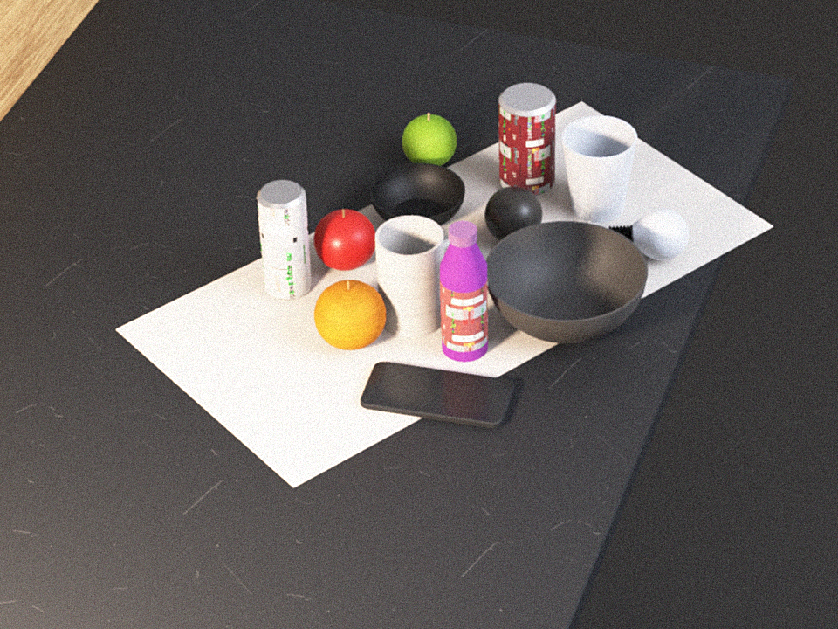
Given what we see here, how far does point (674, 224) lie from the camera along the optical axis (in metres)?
2.872

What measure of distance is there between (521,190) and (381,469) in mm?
428

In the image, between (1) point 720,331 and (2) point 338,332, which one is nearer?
(2) point 338,332

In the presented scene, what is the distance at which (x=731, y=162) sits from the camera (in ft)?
10.017

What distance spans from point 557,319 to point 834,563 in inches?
34.90

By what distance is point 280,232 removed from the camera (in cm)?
280.5

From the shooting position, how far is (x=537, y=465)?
104.23 inches

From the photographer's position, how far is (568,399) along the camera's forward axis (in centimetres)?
272.6

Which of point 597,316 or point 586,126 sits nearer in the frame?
point 597,316

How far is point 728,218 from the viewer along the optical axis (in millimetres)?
2966

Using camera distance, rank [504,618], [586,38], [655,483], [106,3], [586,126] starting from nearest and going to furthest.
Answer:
[504,618], [586,126], [106,3], [655,483], [586,38]

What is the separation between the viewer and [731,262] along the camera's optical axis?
4057mm

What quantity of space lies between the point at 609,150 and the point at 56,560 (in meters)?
0.843

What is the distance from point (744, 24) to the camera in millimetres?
4596

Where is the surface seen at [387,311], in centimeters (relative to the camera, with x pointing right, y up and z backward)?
(-3.5, 0.3, -280.3)

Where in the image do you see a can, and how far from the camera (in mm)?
(527,137), 2950 mm

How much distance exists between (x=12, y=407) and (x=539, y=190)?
680 mm

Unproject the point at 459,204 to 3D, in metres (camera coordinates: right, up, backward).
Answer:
(0.047, 0.126, -2.942)

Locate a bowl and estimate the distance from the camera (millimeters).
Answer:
(566, 279), 2868 millimeters
